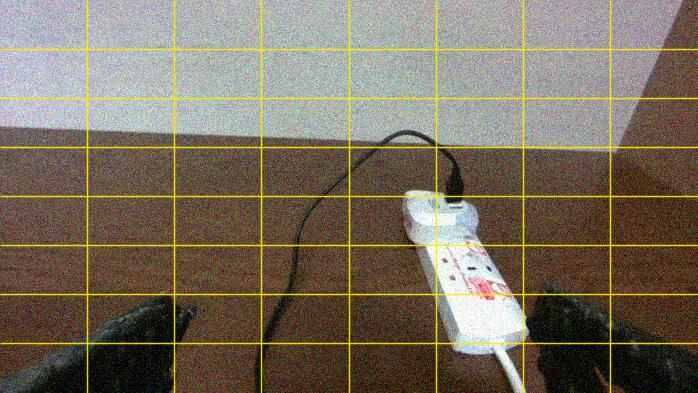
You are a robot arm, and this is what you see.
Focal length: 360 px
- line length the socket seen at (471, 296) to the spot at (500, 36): 44.3 cm
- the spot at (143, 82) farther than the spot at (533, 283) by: 20.5 cm
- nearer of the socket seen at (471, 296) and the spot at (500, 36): the socket seen at (471, 296)
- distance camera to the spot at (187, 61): 54.8 cm
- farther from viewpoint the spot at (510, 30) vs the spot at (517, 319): the spot at (510, 30)
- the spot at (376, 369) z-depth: 26.5 cm
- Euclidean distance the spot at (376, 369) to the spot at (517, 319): 12.1 cm
